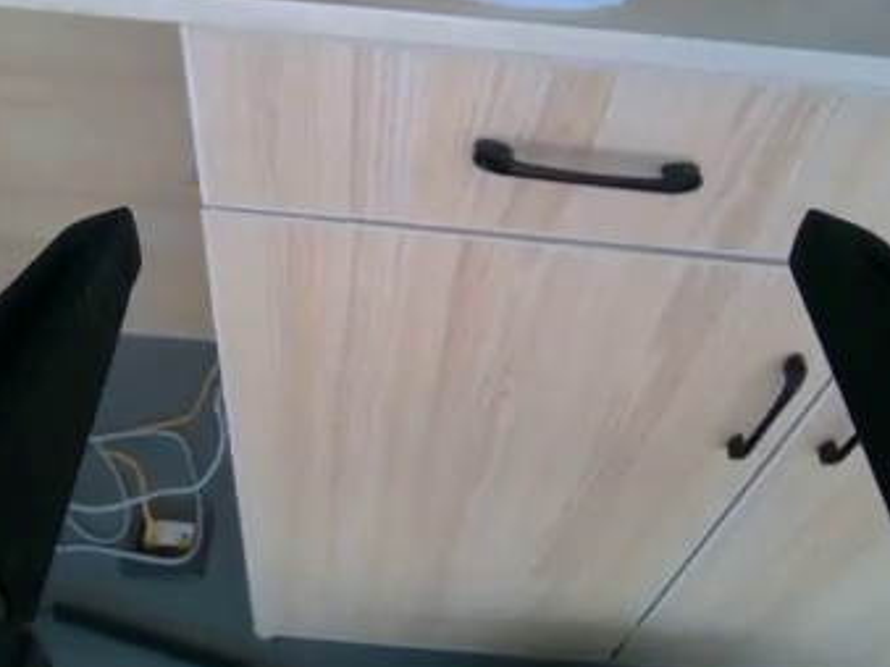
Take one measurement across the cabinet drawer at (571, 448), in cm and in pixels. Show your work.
True span ≈ 44.3 cm
Edges: (232, 422), (758, 463)
Span in the image = √((758 − 232)² + (463 − 422)²) = 528 px
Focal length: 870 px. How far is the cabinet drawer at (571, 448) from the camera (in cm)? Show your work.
Depth = focal length × true span / span in the image = 870 × 44.3 / 528 = 73.0 cm
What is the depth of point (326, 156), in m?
0.505
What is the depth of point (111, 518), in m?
1.220
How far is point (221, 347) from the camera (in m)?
0.643
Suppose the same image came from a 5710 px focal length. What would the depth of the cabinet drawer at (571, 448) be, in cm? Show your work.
Depth = focal length × true span / span in the image = 5710 × 44.3 / 528 = 479.1 cm
